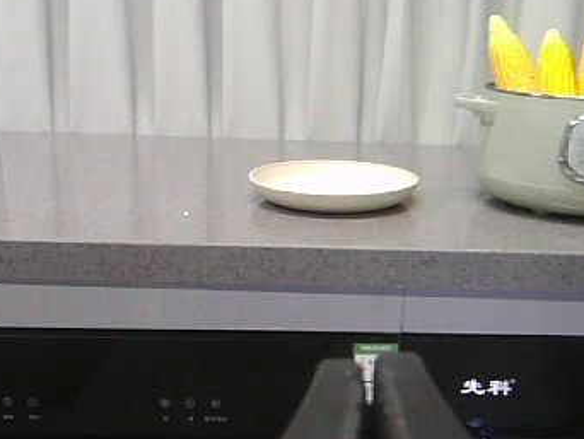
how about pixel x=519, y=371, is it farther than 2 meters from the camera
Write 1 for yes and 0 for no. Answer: 0
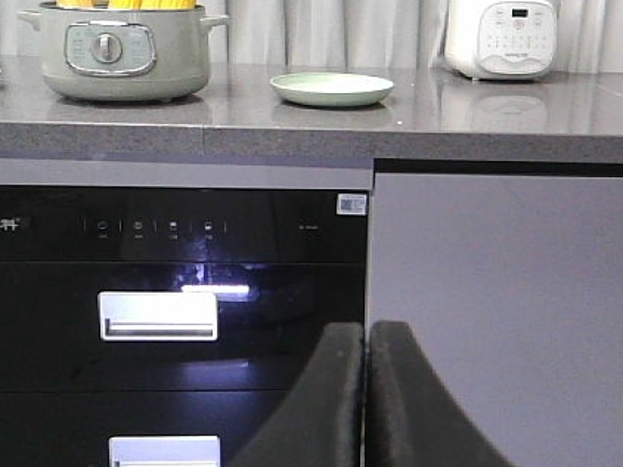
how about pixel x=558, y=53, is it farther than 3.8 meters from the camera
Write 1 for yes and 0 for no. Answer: 0
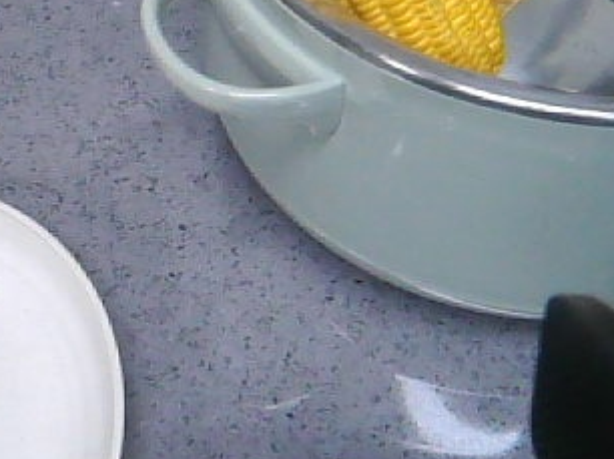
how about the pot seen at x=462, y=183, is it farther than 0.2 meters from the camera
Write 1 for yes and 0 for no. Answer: 1
